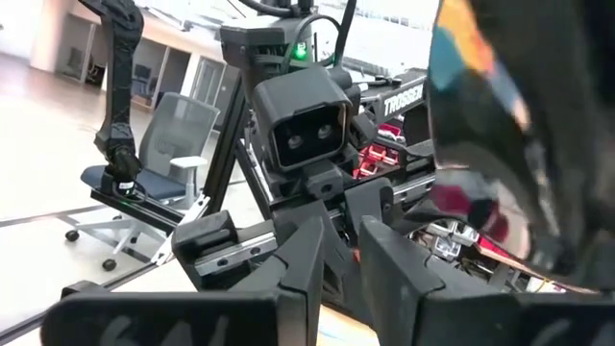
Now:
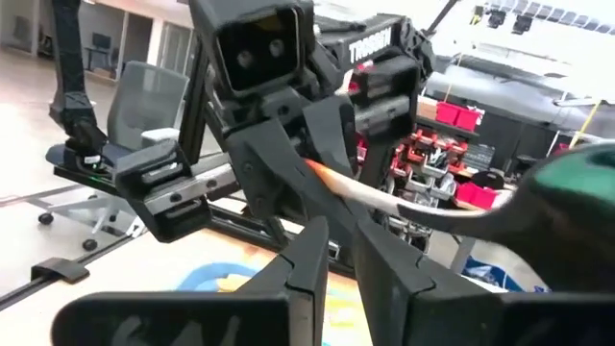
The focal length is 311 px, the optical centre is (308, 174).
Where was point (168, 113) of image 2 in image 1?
[196, 143]
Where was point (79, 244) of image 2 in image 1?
[99, 263]
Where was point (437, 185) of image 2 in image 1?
[460, 231]
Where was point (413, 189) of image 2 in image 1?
[434, 233]
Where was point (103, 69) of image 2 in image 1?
[140, 97]
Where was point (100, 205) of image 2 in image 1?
[123, 226]
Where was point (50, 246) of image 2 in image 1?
[74, 264]
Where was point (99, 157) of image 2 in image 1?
[132, 183]
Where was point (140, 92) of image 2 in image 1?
[172, 121]
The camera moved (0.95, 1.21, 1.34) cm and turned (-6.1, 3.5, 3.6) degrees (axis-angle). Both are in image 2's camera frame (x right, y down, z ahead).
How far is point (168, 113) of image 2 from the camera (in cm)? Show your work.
In image 1: (196, 143)
Lens distortion: small
Corrected for the turn = (196, 143) rotated by (6.1, -3.5, -3.6) degrees = (169, 116)
Disparity in y = 116 - 113 = 3 px, too small to triangulate
Estimated depth: about 202.2 cm
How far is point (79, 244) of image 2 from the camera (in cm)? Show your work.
In image 1: (99, 263)
Lens distortion: small
Corrected for the turn = (99, 263) rotated by (6.1, -3.5, -3.6) degrees = (82, 245)
Disparity in x = 82 - 79 = 3 px, too small to triangulate
Estimated depth: about 173.2 cm
